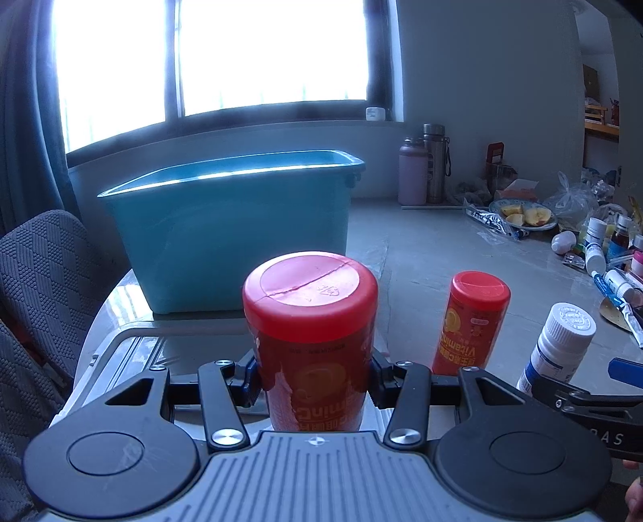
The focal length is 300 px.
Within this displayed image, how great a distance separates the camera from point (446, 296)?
1.258 feet

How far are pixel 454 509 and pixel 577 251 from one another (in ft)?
2.325

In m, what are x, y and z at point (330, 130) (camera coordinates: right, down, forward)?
(0.028, -0.414, 0.787)

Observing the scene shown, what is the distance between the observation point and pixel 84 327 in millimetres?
633

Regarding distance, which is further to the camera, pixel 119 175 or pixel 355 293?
pixel 119 175

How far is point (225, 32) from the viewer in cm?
73.6

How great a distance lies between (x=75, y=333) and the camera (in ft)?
1.928

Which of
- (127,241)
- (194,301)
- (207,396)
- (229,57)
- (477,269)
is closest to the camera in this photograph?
(207,396)

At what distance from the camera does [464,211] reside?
2.413 ft

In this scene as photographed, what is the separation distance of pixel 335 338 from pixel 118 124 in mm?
1208

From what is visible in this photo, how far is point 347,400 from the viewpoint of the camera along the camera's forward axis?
10.8cm

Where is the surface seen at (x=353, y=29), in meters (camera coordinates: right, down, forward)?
(0.112, -0.854, 0.781)

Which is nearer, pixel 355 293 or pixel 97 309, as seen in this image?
pixel 355 293

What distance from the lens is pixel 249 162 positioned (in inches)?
17.99

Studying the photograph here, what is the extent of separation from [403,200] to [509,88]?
57.1 centimetres

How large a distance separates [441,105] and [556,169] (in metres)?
0.534

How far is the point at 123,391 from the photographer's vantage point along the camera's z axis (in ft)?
0.240

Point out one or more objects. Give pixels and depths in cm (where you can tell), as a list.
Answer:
- red vitamin tube (310, 321): 8.9 cm
- table (422, 249): 52.7 cm
- window (213, 56)
